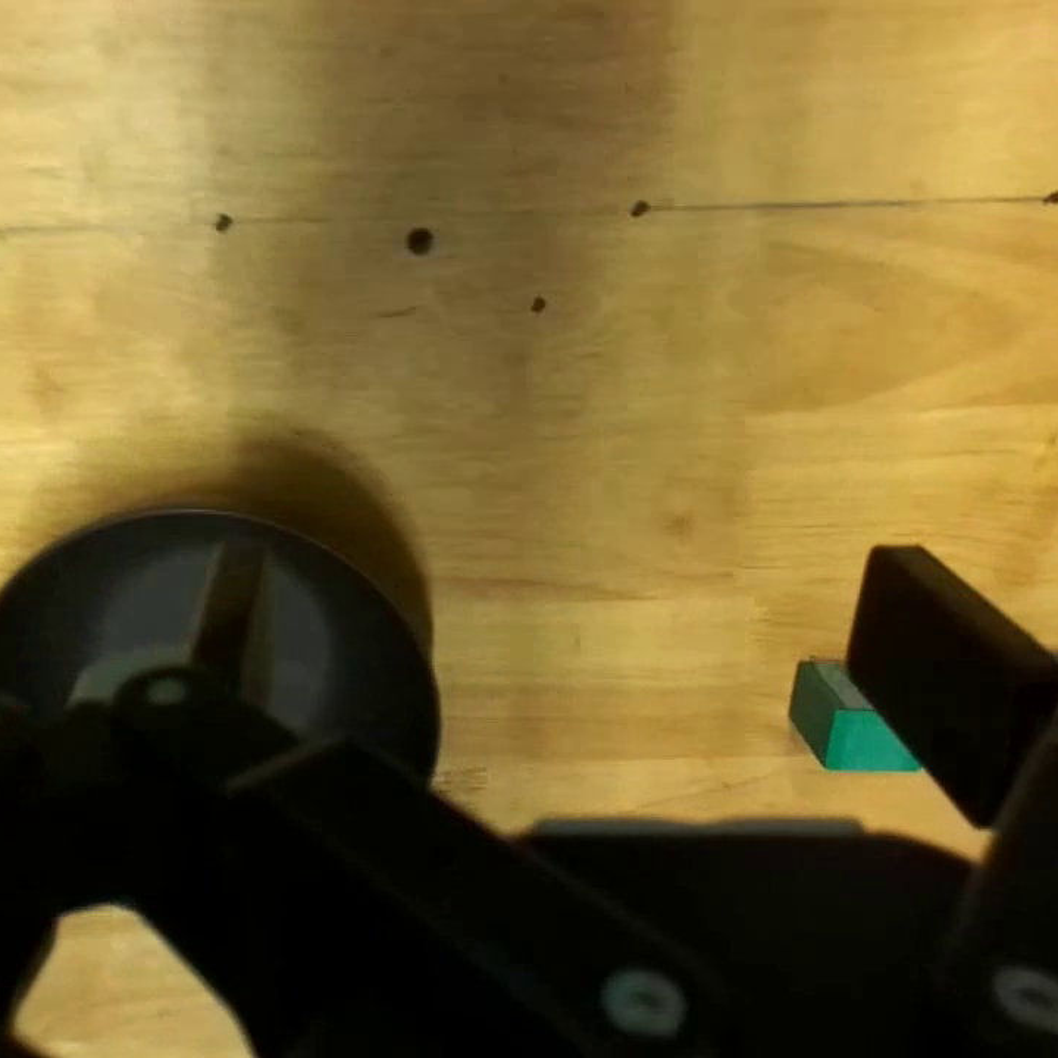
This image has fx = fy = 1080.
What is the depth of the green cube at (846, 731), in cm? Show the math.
Actual size: about 5.1 cm
Endpoints: (797, 669), (877, 771)
Size in the image = sqrt((877 - 797)^2 + (771 - 669)^2) = 130 px
Distance from the camera = focal length * actual size / size in the image = 1080 * 5.1 / 130 = 42.4 cm
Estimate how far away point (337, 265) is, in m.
0.400
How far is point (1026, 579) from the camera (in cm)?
43.6
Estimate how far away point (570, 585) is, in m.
0.438
